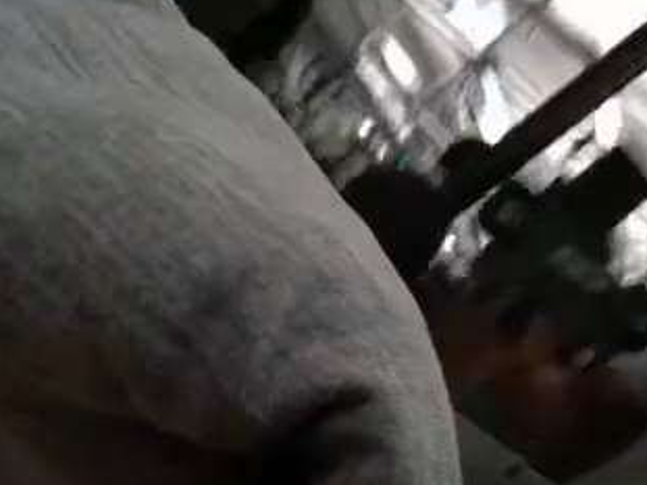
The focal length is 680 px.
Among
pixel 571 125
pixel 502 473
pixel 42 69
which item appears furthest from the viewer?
pixel 571 125

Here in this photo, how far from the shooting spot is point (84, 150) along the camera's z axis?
3.35 inches

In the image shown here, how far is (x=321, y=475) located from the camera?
0.069 m

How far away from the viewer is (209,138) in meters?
0.093

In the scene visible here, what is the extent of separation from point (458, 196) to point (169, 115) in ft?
1.843

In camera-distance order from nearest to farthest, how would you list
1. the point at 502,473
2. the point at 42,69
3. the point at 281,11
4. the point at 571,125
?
the point at 502,473
the point at 42,69
the point at 281,11
the point at 571,125

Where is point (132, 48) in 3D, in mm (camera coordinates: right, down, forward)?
(-29, -29, 103)

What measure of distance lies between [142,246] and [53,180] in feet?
0.047

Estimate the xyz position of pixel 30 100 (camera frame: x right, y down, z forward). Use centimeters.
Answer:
(-3.8, -1.8, 8.8)

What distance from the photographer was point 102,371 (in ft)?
0.265

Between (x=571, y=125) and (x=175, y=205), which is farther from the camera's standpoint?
(x=571, y=125)

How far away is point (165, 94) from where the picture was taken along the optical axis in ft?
0.324

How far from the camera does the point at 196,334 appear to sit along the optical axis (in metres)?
0.080

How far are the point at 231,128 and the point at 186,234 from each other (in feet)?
0.077

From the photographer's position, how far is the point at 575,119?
0.660m

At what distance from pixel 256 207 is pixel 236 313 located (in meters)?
0.014

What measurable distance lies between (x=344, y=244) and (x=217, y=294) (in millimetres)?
18

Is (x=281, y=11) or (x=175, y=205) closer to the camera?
(x=175, y=205)

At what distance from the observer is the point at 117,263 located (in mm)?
80

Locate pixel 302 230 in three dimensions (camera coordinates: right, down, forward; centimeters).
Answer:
(-0.3, -0.1, 8.6)

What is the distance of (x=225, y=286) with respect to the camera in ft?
0.266

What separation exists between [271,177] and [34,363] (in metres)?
0.039

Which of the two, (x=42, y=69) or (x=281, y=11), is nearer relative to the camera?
(x=42, y=69)
